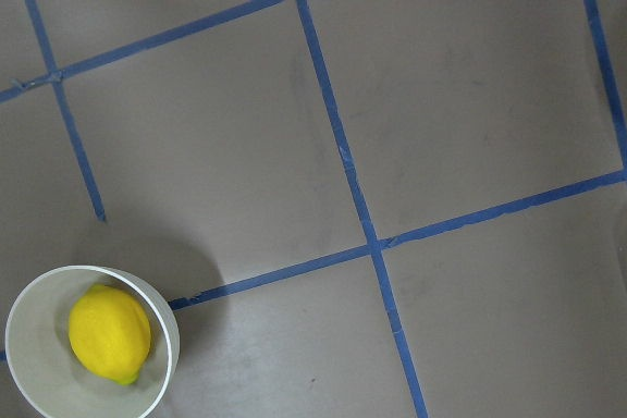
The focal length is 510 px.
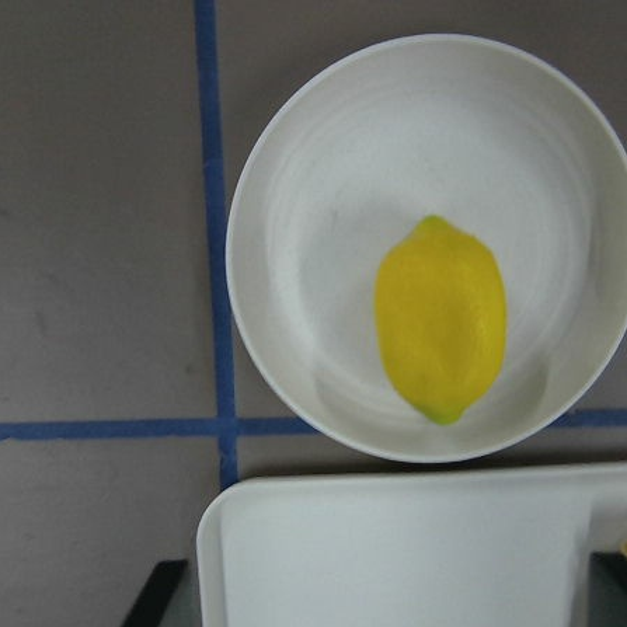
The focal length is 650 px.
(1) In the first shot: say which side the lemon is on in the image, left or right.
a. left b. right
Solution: a. left
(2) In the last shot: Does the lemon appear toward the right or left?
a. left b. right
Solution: b. right
